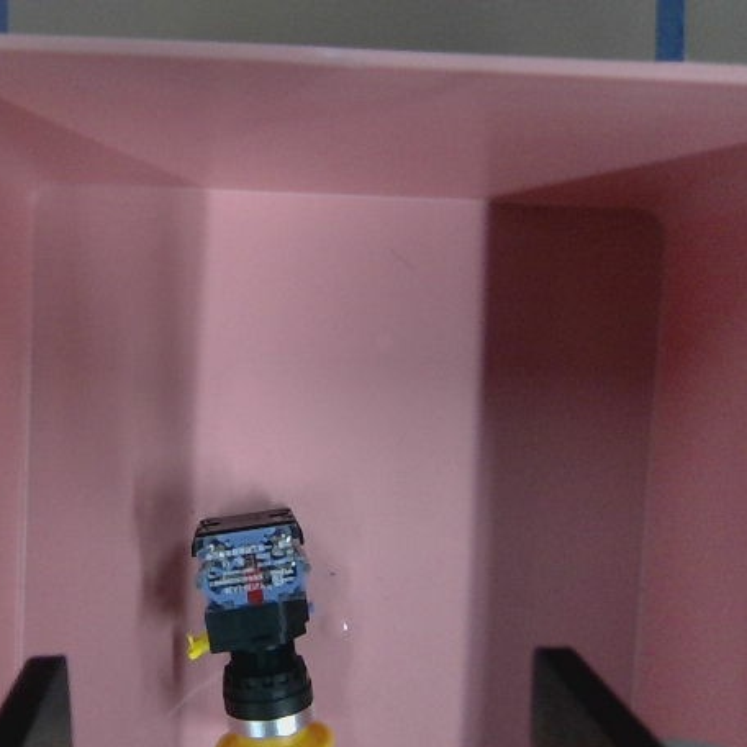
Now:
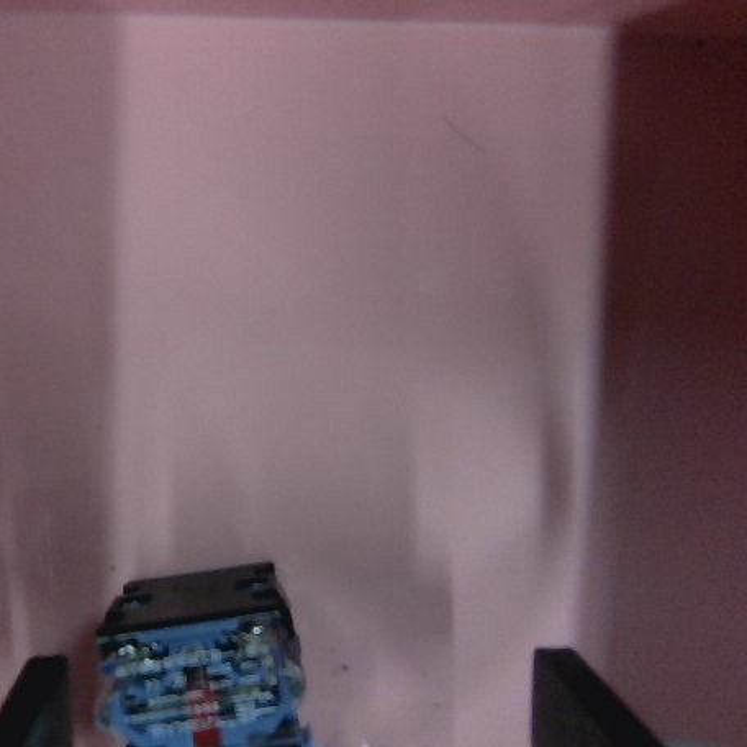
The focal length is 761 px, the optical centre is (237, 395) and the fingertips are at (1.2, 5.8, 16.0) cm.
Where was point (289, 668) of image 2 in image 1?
[301, 556]
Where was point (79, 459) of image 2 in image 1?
[175, 446]
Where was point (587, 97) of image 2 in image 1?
[472, 239]
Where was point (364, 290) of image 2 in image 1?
[345, 347]
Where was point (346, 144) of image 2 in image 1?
[334, 263]
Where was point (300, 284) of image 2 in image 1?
[307, 343]
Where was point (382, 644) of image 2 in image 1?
[354, 560]
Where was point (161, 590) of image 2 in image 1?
[225, 520]
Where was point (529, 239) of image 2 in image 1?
[440, 318]
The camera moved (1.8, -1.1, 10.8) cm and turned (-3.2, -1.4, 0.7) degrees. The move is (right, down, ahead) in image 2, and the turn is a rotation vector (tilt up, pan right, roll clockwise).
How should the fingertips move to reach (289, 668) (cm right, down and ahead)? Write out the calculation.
Same point in image 1: (301, 556)
Lens distortion: small
Without the rotation = (301, 556) rotated by (3.2, 1.4, -0.7) degrees = (321, 511)
Parallax in y = 511 − 668 = -157 px
Pixels from centre = 511 − 395 = 116 px
Depth = (focal length × move down − pixels from centre × move ahead) ÷ parallax = (761 × (-1.1) − 116 × 10.8) ÷ (-157) = (-837.1 − 1252.8) ÷ (-157) = -2089.9 ÷ (-157) = 13.3 cm
Right of the camera = (x − centre x) × depth ÷ focal length = (289 − 237) × 13.3 ÷ 761 = 0.9 cm
Down from the camera = (y − centre y) × depth ÷ focal length = (668 − 395) × 13.3 ÷ 761 = 4.8 cm
From the fingertips = (right, down, depth) − fingertips = (0.9, 4.8, 13.3) − (1.2, 5.8, 16.0) = (-0.3, -1.0, -2.7) cm
Is that point where the fingertips would close? maybe
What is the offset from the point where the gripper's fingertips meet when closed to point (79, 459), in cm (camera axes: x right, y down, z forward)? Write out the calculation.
Same point in image 1: (175, 446)
Lens distortion: small
Without the rotation = (175, 446) rotated by (3.2, 1.4, -0.7) degrees = (194, 404)
Parallax in x = 194 − 79 = 115 px
Pixels from centre = 194 − 237 = -43 px
Depth = (focal length × move right − pixels from centre × move ahead) ÷ parallax = (761 × 1.8 − (-43) × 10.8) ÷ 115 = (1369.8 − (-464.4)) ÷ 115 = 1834.2 ÷ 115 = 15.9 cm
Right of the camera = (x − centre x) × depth ÷ focal length = (79 − 237) × 15.9 ÷ 761 = -3.3 cm
Down from the camera = (y − centre y) × depth ÷ focal length = (459 − 395) × 15.9 ÷ 761 = 1.3 cm
From the fingertips = (right, down, depth) − fingertips = (-3.3, 1.3, 15.9) − (1.2, 5.8, 16.0) = (-4.5, -4.5, -0.1) cm
Is that point where the fingertips would close? no
